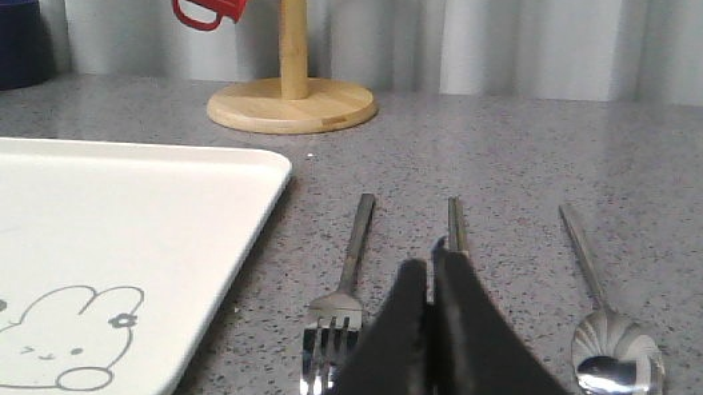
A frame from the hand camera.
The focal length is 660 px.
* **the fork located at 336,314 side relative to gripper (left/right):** left
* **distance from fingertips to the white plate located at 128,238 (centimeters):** 29.3
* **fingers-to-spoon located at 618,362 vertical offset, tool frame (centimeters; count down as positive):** 11.7
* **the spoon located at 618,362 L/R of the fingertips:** right
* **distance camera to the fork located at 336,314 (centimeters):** 28.2
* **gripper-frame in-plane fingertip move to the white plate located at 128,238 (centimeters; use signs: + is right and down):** -16.4, 11.2
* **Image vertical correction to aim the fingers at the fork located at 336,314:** down
